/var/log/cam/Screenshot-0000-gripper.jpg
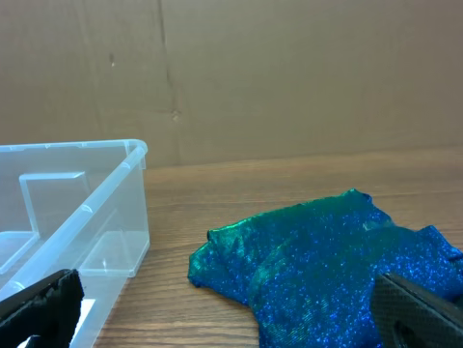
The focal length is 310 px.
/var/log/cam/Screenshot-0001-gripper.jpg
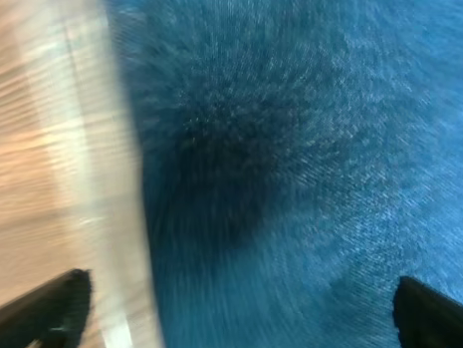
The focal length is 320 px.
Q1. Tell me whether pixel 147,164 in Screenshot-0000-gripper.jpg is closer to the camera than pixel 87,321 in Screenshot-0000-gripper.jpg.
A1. Nope

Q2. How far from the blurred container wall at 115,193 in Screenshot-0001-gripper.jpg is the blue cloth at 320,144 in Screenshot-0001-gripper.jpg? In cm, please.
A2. About 18.8 cm apart.

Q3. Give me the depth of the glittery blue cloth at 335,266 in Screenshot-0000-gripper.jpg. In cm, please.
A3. The depth is 27.9 cm.

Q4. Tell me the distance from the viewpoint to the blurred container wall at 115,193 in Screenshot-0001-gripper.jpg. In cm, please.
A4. 29.5 cm, roughly.

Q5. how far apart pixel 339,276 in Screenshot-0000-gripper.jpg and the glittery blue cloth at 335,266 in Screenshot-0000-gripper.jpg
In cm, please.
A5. Somewhere around 1.2 cm.

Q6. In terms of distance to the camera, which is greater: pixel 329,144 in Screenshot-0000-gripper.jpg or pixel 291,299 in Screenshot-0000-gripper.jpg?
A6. Pixel 329,144 in Screenshot-0000-gripper.jpg, it's more distant.

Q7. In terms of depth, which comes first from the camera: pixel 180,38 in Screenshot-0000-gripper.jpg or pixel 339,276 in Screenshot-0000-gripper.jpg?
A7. Pixel 339,276 in Screenshot-0000-gripper.jpg is closest.

